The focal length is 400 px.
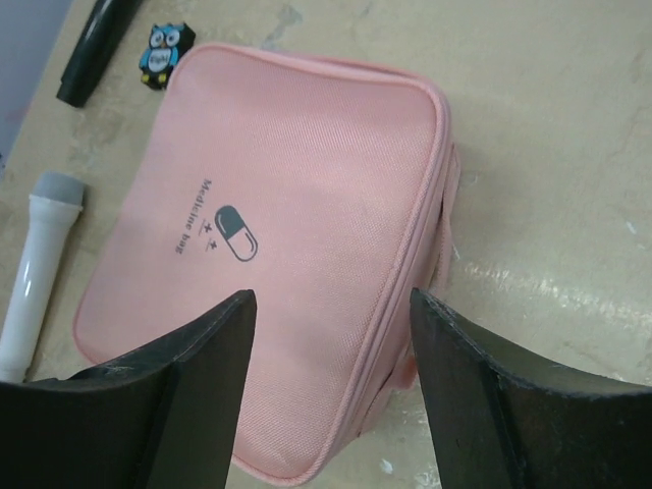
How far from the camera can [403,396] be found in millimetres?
296

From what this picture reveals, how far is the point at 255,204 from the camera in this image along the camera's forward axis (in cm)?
24.6

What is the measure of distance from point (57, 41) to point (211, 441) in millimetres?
642

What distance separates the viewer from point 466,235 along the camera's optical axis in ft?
0.985

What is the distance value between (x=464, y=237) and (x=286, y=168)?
14.4 centimetres

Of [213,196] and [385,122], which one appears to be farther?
[213,196]

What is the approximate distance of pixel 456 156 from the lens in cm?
29.9

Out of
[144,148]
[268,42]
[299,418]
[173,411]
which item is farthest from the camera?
[144,148]

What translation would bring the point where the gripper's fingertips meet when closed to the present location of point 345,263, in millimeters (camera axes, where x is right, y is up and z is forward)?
(8, 11, 74)

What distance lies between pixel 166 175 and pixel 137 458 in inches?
9.70

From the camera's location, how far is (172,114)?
0.290 metres

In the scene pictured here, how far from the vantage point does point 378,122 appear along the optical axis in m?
0.231

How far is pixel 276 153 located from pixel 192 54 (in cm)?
12.2

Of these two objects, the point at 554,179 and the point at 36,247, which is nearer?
the point at 554,179

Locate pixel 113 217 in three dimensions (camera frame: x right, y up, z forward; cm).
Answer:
(-24.0, 3.6, 43.3)

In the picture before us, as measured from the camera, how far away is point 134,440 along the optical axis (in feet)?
0.201

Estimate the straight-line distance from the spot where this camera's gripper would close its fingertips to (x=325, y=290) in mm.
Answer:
75

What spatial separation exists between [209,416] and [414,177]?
16.4 centimetres

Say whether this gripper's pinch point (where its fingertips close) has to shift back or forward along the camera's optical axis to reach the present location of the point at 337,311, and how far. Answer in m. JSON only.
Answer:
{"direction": "forward", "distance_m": 0.071}

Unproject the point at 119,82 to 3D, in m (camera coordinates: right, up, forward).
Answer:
(-0.254, 0.200, 0.469)

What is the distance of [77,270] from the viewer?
1.439ft

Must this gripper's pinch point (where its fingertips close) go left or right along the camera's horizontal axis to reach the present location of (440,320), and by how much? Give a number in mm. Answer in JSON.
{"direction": "right", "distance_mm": 30}

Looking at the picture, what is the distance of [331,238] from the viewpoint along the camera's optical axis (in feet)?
0.747

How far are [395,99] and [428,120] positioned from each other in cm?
2.4

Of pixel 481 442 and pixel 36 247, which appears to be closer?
pixel 481 442

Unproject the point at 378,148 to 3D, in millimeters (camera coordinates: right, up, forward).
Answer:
(25, 58, 228)

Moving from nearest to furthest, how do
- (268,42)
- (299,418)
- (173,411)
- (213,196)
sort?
(173,411)
(299,418)
(213,196)
(268,42)
